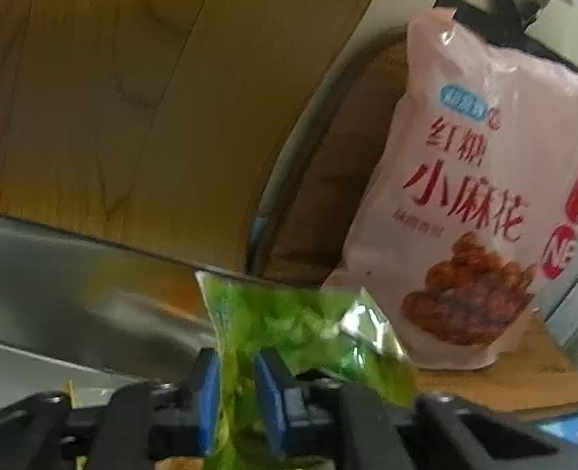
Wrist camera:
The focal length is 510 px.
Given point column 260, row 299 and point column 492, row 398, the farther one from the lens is point column 492, row 398.
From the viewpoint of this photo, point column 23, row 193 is 28.9 cm away.
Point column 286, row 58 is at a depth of 28.6 cm.
